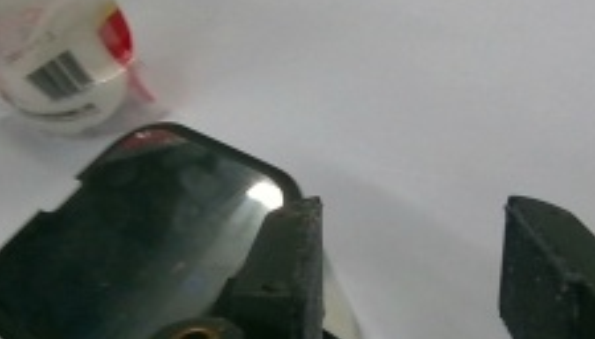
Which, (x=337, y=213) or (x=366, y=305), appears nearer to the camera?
(x=366, y=305)

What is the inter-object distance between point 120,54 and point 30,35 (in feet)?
0.133

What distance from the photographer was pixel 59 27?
0.287m

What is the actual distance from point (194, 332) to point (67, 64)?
0.252 meters

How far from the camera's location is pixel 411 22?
12.75 inches

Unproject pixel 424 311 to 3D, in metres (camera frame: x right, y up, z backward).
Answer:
(0.047, -0.052, -0.206)

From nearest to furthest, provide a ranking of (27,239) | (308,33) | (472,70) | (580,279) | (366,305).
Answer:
(580,279) < (27,239) < (366,305) < (472,70) < (308,33)

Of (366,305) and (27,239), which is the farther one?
(366,305)

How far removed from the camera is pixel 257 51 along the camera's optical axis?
1.141 feet

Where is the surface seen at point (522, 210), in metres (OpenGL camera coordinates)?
(0.038, -0.007, -0.093)

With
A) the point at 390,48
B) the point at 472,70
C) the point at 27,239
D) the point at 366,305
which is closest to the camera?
the point at 27,239

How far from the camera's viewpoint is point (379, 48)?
31.7cm

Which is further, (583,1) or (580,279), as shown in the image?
(583,1)

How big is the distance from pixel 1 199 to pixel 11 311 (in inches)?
7.65

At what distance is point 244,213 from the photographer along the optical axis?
15.0 centimetres

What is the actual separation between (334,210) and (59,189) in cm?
15.5

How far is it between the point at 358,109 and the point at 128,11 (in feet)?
0.707

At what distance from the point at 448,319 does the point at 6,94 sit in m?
0.254

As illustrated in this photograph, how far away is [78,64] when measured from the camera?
0.297 metres

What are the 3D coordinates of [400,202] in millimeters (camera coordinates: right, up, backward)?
(45, -14, -243)

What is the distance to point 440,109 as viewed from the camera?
0.891 ft

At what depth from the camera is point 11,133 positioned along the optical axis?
365 millimetres

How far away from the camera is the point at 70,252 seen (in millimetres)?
160
